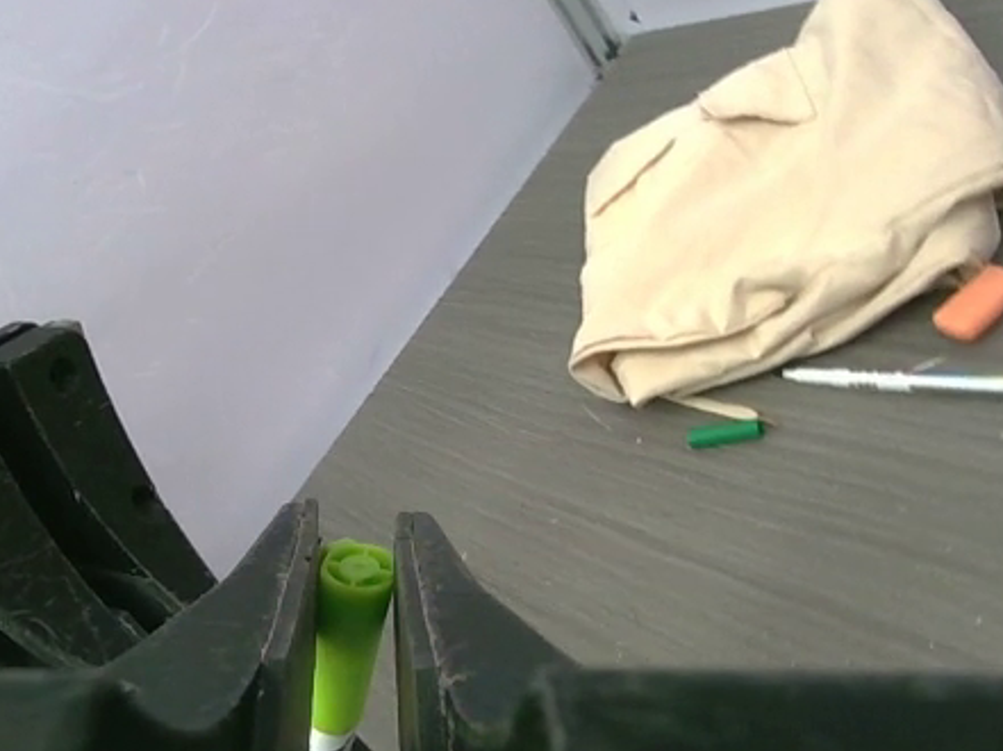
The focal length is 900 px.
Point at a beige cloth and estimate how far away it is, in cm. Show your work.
Pixel: (783, 208)
Opposite edges: (573, 375), (983, 62)
Apparent size = sqrt((983 - 573)**2 + (375 - 62)**2) = 516 px
Physical size ~ 29.2 cm
Depth = focal length * physical size / apparent size = 900 * 29.2 / 516 = 50.9 cm
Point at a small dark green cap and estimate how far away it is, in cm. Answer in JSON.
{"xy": [713, 435], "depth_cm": 51.7}
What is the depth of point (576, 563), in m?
0.540
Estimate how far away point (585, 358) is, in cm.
56.4
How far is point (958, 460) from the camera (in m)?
0.427
